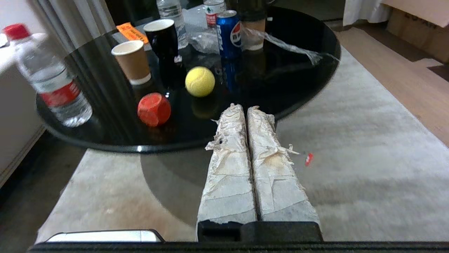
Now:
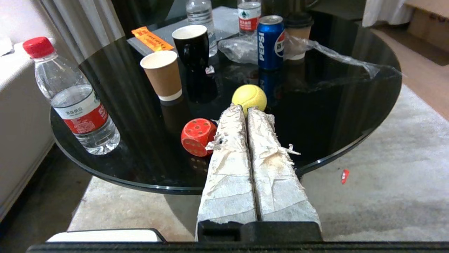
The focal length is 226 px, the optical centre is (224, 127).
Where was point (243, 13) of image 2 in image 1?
[208, 9]
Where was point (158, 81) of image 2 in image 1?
[127, 66]
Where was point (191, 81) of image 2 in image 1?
[160, 68]
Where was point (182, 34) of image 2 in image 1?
[152, 27]
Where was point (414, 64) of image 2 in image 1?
[387, 59]
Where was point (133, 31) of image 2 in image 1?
[118, 27]
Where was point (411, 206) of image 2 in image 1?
[364, 184]
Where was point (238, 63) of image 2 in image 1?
[203, 53]
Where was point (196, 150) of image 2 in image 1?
[150, 120]
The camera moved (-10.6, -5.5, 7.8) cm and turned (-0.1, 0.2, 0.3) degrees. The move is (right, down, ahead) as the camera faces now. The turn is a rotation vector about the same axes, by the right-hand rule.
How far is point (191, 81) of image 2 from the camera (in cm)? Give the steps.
Same point in image 1: (160, 68)
Lens distortion: small
With the camera's turn undone = (160, 68) rotated by (0.1, -0.2, -0.3) degrees = (159, 68)
Parallax in x = 159 - 191 = -32 px
Pixels from centre = 159 - 224 = -65 px
Depth = (focal length * move right - pixels from centre * move ahead) / parallax = (226 * (-10.6) - (-65) * 7.8) / (-32) = (-2395.6 - (-507)) / (-32) = -1888.6 / (-32) = 59.0 cm
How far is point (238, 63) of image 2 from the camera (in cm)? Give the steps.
Same point in image 1: (203, 53)
Lens distortion: small
With the camera's turn undone = (203, 53) rotated by (0.1, -0.2, -0.3) degrees = (202, 53)
Parallax in x = 202 - 238 = -36 px
Pixels from centre = 202 - 224 = -22 px
Depth = (focal length * move right - pixels from centre * move ahead) / parallax = (226 * (-10.6) - (-22) * 7.8) / (-36) = (-2395.6 - (-171.6)) / (-36) = -2224 / (-36) = 61.8 cm
